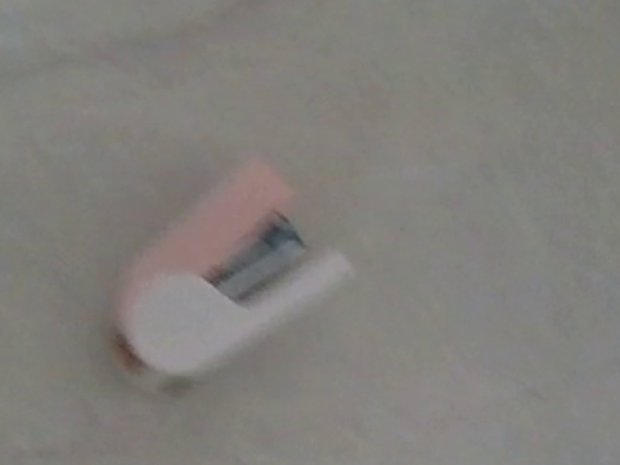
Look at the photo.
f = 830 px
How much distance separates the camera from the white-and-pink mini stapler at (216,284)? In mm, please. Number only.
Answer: 207
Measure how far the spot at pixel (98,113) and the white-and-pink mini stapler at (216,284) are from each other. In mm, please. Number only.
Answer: 67
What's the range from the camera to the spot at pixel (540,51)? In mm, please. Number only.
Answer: 305
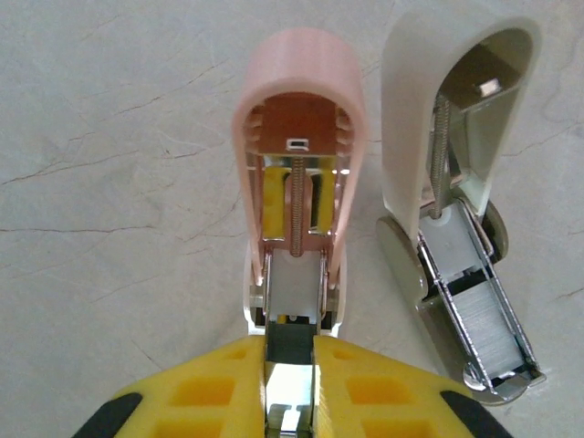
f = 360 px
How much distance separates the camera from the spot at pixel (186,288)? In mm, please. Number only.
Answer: 118
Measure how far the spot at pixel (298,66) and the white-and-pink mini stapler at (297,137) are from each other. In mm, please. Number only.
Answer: 13
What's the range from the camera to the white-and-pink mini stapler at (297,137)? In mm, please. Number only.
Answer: 65
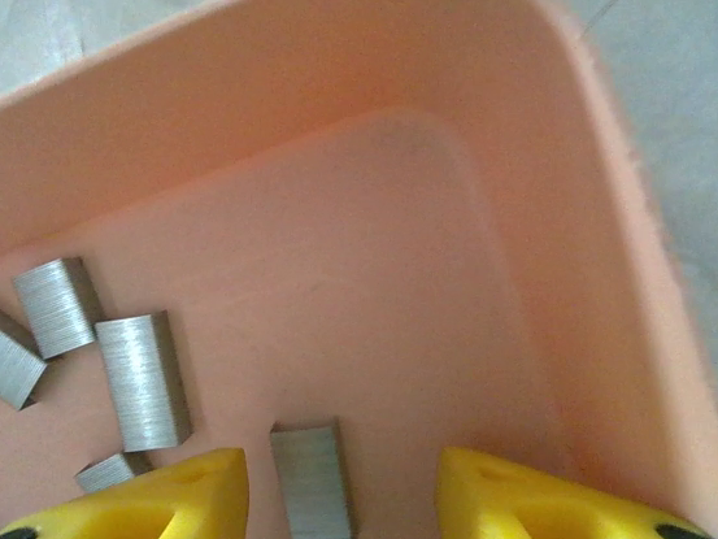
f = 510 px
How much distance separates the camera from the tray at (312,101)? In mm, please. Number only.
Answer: 84
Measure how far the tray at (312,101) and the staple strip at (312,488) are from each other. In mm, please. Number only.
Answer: 71
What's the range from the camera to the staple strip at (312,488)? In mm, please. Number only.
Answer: 97
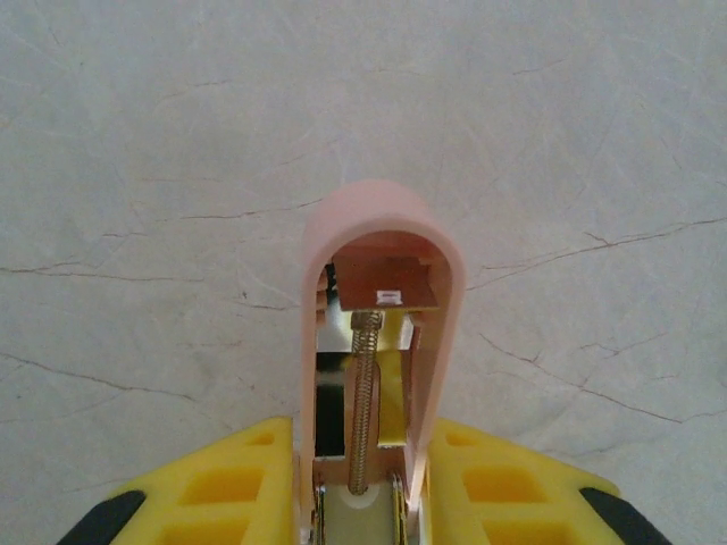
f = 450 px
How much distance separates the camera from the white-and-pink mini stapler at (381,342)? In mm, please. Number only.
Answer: 74
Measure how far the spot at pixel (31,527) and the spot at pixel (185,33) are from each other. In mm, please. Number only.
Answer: 118
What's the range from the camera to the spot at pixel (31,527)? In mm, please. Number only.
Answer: 92
